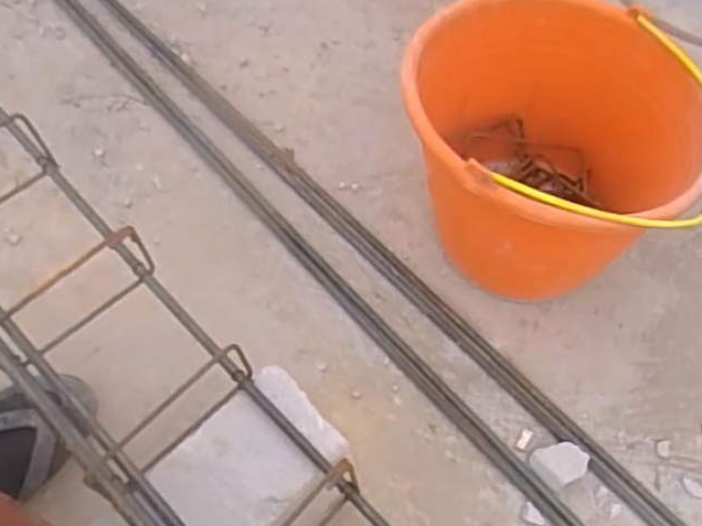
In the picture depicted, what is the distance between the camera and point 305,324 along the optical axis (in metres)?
0.84

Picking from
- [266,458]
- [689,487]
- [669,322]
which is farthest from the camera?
[669,322]

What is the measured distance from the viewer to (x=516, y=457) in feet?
2.42

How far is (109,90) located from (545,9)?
1.943 ft

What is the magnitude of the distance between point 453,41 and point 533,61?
0.311 ft

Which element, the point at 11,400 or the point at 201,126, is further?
the point at 201,126

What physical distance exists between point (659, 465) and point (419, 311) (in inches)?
12.41

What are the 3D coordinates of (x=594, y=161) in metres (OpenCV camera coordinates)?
(0.304, -0.124, 0.900)

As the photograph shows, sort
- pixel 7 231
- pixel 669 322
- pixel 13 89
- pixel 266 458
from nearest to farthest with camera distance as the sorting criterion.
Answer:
pixel 266 458
pixel 669 322
pixel 7 231
pixel 13 89

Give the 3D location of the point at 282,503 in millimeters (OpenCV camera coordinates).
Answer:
(-55, 196, 580)

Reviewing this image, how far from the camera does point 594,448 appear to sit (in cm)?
74.1

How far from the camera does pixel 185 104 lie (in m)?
1.02

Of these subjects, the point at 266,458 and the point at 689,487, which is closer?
the point at 266,458

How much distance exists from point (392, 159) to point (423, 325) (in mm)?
246

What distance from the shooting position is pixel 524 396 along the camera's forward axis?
775 millimetres

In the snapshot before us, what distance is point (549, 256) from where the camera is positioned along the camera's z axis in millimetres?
744

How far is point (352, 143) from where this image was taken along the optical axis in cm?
98.9

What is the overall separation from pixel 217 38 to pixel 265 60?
3.17 inches

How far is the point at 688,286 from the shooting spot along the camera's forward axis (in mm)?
856

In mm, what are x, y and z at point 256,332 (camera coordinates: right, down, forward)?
(-105, 82, 838)

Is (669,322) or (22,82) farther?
(22,82)

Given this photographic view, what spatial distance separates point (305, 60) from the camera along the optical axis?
1.08 meters

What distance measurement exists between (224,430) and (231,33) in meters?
0.68
